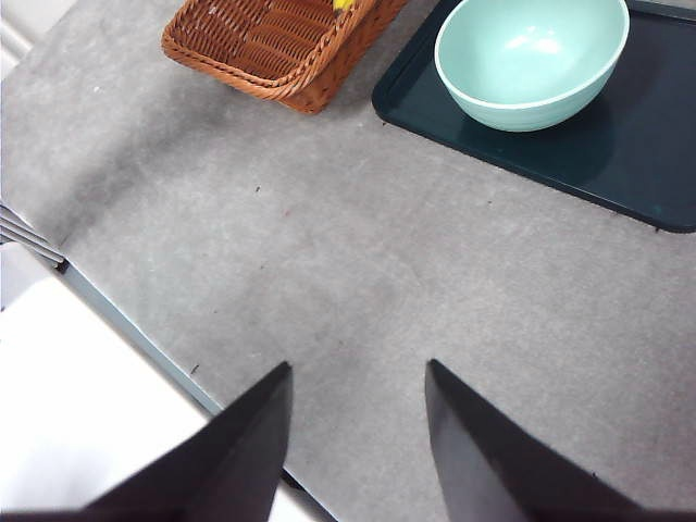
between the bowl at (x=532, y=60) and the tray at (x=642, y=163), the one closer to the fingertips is the tray.
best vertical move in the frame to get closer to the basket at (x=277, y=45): up
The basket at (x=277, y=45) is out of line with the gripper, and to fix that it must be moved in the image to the right.
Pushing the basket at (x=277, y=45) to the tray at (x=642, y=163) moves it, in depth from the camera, closer
